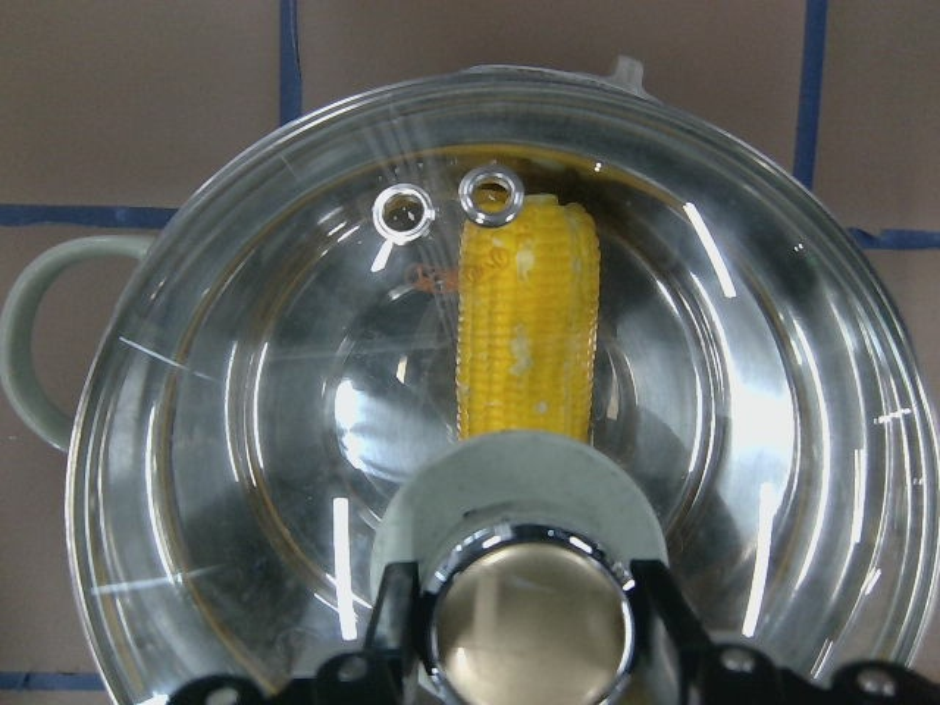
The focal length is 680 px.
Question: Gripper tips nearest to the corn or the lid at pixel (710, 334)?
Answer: The corn.

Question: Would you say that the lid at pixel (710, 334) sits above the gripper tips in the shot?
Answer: Yes.

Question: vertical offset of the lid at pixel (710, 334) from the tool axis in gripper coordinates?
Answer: Up: 53 mm.

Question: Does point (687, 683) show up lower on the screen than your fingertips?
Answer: Yes.

